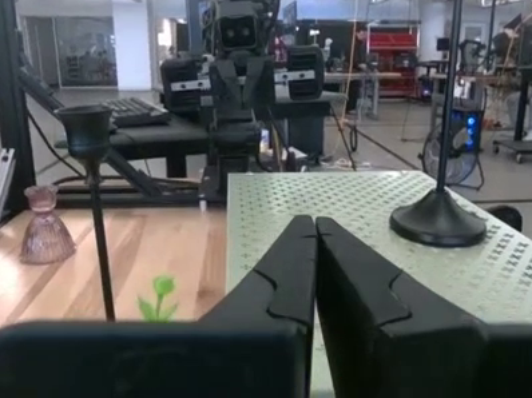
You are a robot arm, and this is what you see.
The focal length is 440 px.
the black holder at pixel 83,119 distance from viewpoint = 9.5 inches.
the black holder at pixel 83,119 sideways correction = 4.6 inches to the left.
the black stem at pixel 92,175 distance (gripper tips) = 7.4 inches.
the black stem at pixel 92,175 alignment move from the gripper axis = 4.6 inches to the left, 1.6 inches down.
